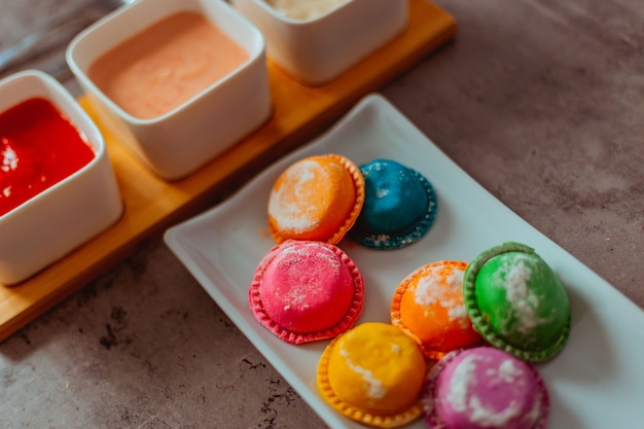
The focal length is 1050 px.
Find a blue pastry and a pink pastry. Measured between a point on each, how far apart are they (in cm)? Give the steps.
Blue pastry: pixel (394, 206), depth ≈ 48.5 cm
Pink pastry: pixel (307, 291), depth ≈ 46.2 cm
Offset in the image plane ≈ 5.5 cm
Depth offset = 48.5 - 46.2 = 2.3 cm
Distance = √(offset in the image plane² + depth offset²) = √(5.5² + 2.3²) = 6.0 cm
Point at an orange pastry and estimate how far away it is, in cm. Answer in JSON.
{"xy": [434, 309], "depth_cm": 44.8}
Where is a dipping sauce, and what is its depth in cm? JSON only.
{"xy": [166, 65], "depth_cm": 53.8}
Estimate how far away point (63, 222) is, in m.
0.490
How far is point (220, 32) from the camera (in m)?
0.548
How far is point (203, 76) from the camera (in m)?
0.530
